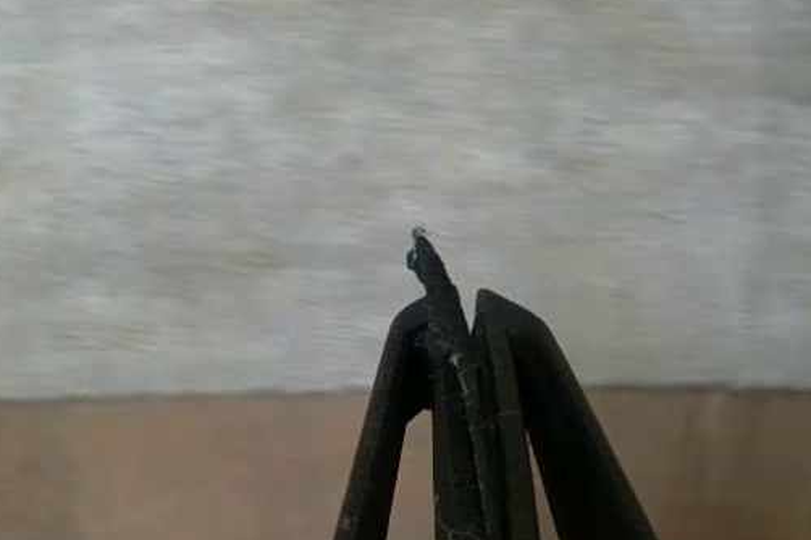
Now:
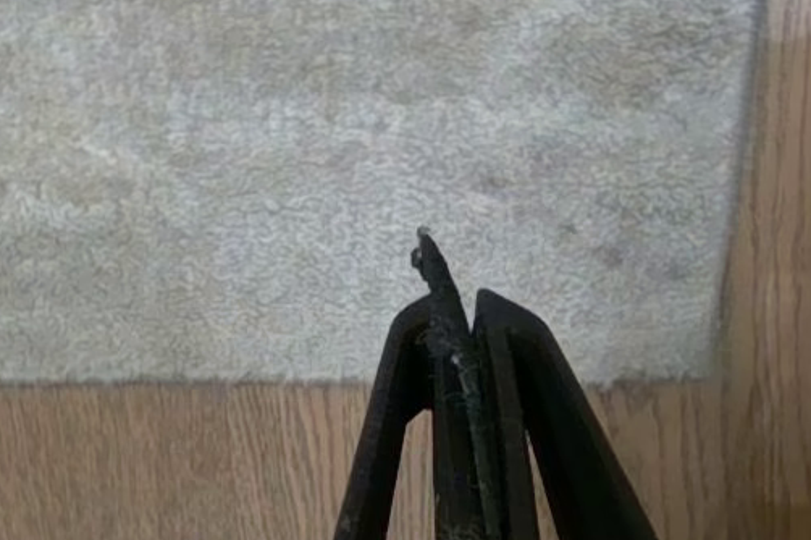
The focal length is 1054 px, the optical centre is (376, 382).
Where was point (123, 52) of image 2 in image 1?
[523, 56]
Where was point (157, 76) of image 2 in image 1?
[554, 80]
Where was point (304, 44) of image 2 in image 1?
[710, 46]
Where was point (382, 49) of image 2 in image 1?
[789, 50]
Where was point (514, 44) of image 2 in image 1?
out of view
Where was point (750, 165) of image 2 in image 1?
out of view
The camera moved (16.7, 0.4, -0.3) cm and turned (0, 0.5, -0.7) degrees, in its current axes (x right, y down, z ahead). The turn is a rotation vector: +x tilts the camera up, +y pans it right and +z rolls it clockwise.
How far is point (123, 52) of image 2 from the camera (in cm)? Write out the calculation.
Same point in image 1: (523, 56)
Lens distortion: small
With the camera's turn undone = (523, 56) rotated by (0, -0.5, 0.7) degrees = (518, 58)
Parallax in x = 518 - 123 = 395 px
Pixels from centre = 518 - 376 = 142 px
Depth = (focal length * move right - pixels from centre * move ahead) / parallax = (1054 * 16.7 - 142 * (-0.3)) / 395 = (17601.8 - (-42.6)) / 395 = 17644.4 / 395 = 44.7 cm
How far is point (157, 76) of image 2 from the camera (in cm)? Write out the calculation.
Same point in image 1: (554, 80)
Lens distortion: small
With the camera's turn undone = (554, 80) rotated by (0, -0.5, 0.7) degrees = (548, 83)
Parallax in x = 548 - 157 = 391 px
Pixels from centre = 548 - 376 = 172 px
Depth = (focal length * move right - pixels from centre * move ahead) / parallax = (1054 * 16.7 - 172 * (-0.3)) / 391 = (17601.8 - (-51.6)) / 391 = 17653.4 / 391 = 45.1 cm
